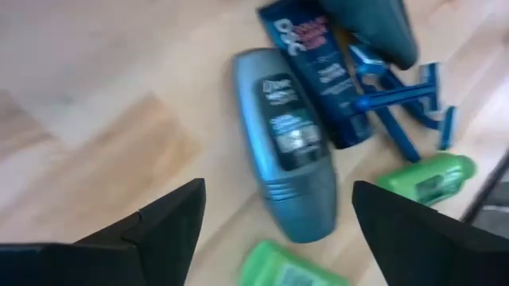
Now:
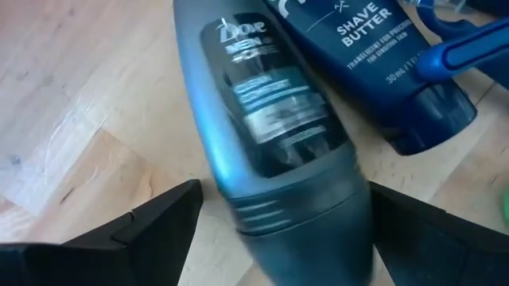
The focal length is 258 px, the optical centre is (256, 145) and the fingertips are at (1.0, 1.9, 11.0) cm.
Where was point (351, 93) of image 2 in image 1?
[319, 109]
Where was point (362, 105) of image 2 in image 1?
[323, 117]
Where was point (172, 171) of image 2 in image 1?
[201, 140]
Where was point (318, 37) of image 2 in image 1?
[307, 72]
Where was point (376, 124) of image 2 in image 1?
[328, 128]
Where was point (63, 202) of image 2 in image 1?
[100, 143]
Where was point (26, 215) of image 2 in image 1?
[64, 148]
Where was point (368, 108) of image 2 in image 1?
[326, 119]
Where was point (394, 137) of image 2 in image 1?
[335, 138]
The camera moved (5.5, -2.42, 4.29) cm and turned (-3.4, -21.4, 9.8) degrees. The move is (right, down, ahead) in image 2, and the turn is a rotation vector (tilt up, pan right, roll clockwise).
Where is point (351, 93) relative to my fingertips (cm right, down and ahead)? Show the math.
Same point in image 1: (319, 109)
Lens distortion: small
Without the rotation = (319, 109) rotated by (3.4, 21.4, -9.8) degrees = (428, 63)
Shift in x = 428 - 351 = 77 px
Pixels from centre = 428 - 256 = 172 px
Depth = (focal length × move right - pixels from centre × move ahead) / shift = (258 × 5.5 - 172 × 4.29) / 77 = (1419 - 737.88) / 77 = 681.12 / 77 = 8.8 cm
Right of the camera = (x - centre x) × depth / focal length = (351 - 256) × 8.8 / 258 = 3.2 cm
Down from the camera = (y - centre y) × depth / focal length = (93 - 145) × 8.8 / 258 = -1.8 cm
Offset = (right, down, depth) - fingertips = (3.2, -1.8, 8.8) - (1.0, 1.9, 11.0) = (2.2, -3.7, -2.2) cm
Is that point where the fingertips would close? no
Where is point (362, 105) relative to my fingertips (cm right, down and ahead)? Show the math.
Same point in image 1: (323, 117)
Lens distortion: small
Without the rotation = (323, 117) rotated by (3.4, 21.4, -9.8) degrees = (435, 72)
Shift in x = 435 - 362 = 73 px
Pixels from centre = 435 - 256 = 179 px
Depth = (focal length × move right - pixels from centre × move ahead) / shift = (258 × 5.5 - 179 × 4.29) / 73 = (1419 - 767.91) / 73 = 651.09 / 73 = 8.9 cm
Right of the camera = (x - centre x) × depth / focal length = (362 - 256) × 8.9 / 258 = 3.7 cm
Down from the camera = (y - centre y) × depth / focal length = (105 - 145) × 8.9 / 258 = -1.4 cm
Offset = (right, down, depth) - fingertips = (3.7, -1.4, 8.9) - (1.0, 1.9, 11.0) = (2.7, -3.3, -2.1) cm
Is that point where the fingertips would close? no
